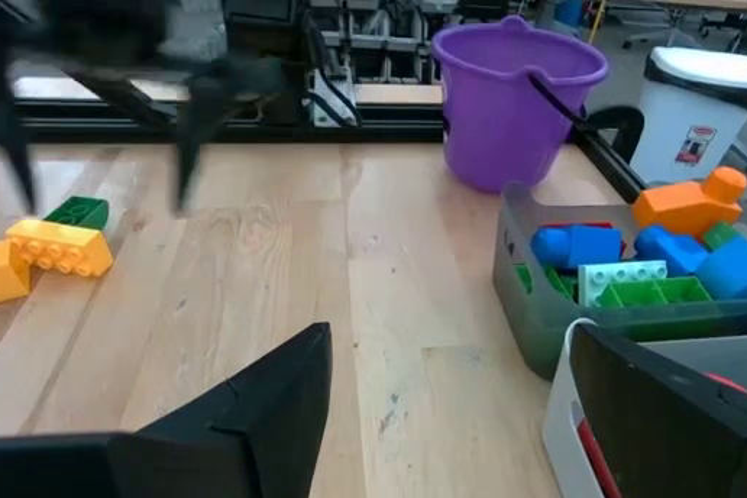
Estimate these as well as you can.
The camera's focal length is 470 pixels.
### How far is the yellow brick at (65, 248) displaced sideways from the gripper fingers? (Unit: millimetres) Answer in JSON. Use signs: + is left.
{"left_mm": 261}

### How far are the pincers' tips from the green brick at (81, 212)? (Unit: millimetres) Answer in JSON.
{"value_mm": 397}

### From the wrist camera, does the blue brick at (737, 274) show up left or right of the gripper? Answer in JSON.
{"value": "right"}

